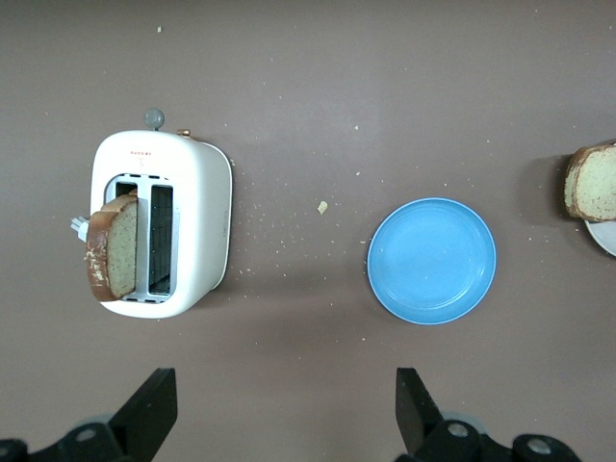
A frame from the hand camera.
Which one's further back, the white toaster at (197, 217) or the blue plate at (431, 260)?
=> the blue plate
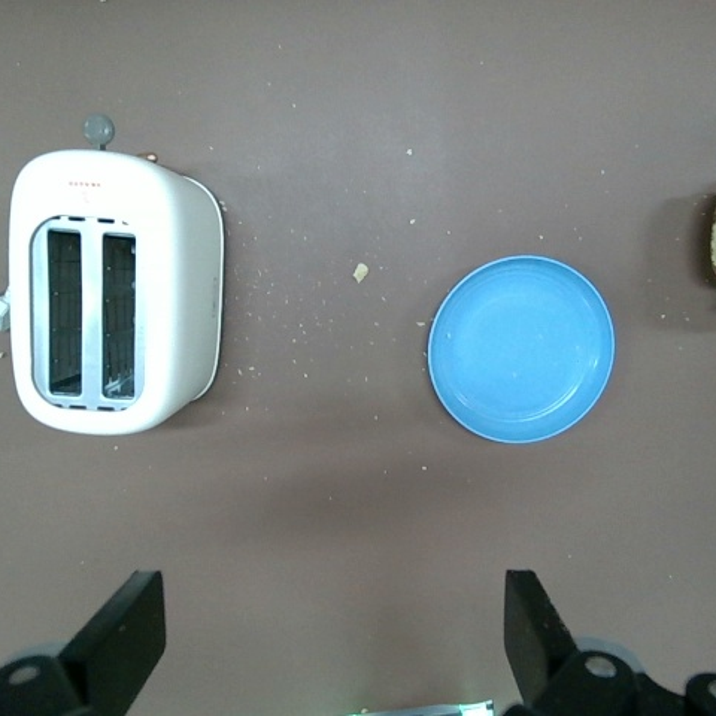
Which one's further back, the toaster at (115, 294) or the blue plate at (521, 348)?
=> the blue plate
